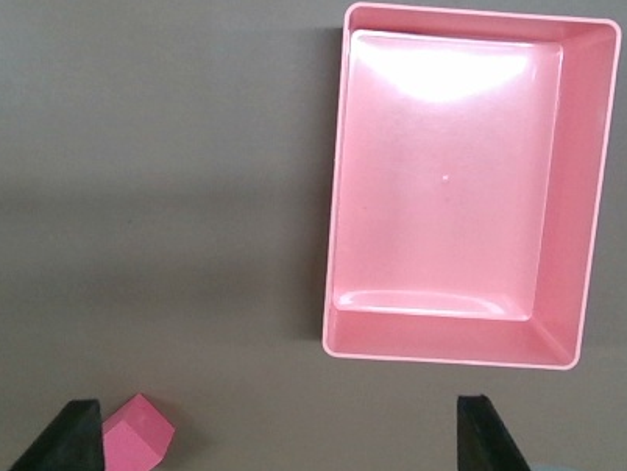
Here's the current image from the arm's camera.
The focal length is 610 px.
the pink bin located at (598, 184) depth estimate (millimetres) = 540
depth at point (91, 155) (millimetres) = 641
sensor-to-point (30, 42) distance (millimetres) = 616
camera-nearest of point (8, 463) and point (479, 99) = point (479, 99)
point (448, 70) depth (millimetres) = 612
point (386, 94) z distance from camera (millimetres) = 619
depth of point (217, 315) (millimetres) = 679
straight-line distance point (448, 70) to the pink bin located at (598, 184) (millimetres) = 186
